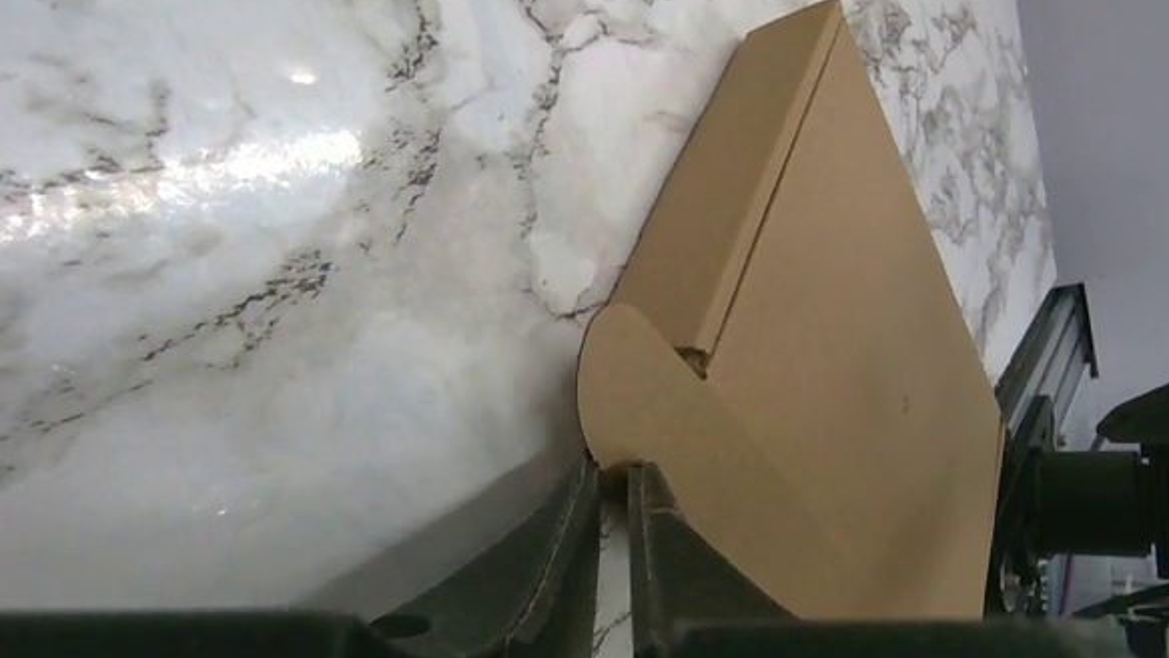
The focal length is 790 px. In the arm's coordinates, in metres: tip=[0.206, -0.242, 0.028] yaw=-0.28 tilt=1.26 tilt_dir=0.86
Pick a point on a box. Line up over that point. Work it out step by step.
Box: pixel (776, 352)
Going straight down, the gripper lands at: (544, 482)
Error right in the image ~ 0.077 m
Error up in the image ~ 0.038 m
Image right, in the arm's axes = (cos(yaw), sin(yaw)) = (cos(-0.28), sin(-0.28)) = (0.961, -0.276)
Image up, in the arm's axes = (-sin(yaw), cos(yaw)) = (0.276, 0.961)
Move = error right * image right + error up * image up = 0.077 * (0.961, -0.276) + 0.038 * (0.276, 0.961) = (0.084, 0.015) m
Target = tip + move = (0.206, -0.242) + (0.084, 0.015) = (0.290, -0.227) m
Length of the move = sqrt(0.084**2 + 0.015**2) = 0.085 m
Lined up to begin with (within 0.02 m)? 0.085 >= 0.02, so no
